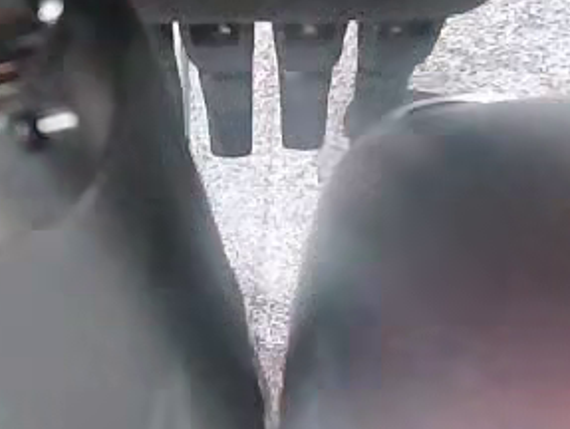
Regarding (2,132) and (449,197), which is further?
(449,197)

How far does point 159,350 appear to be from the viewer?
0.212 ft

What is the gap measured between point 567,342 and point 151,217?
0.041 m

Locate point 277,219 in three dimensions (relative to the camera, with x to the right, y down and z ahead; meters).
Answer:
(-0.010, 0.004, 0.681)

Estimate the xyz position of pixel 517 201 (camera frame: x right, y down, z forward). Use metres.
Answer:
(0.028, -0.002, 0.074)

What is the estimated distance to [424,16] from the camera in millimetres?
77

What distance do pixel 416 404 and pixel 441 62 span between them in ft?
1.974

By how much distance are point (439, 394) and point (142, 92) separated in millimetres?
41

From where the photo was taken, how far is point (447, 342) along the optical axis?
0.061 m

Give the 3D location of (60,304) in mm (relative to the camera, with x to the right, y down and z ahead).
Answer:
(-21, 8, 56)

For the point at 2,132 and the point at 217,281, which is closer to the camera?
the point at 2,132

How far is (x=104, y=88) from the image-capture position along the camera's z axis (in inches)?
2.10

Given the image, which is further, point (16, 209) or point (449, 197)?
point (449, 197)

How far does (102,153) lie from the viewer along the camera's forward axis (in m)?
0.053

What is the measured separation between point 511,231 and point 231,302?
0.036 m

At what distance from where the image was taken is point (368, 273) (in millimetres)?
73

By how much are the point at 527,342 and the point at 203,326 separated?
0.034 metres

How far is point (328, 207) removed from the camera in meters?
0.089

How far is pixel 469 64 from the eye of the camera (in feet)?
2.007

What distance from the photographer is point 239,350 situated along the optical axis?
80 millimetres
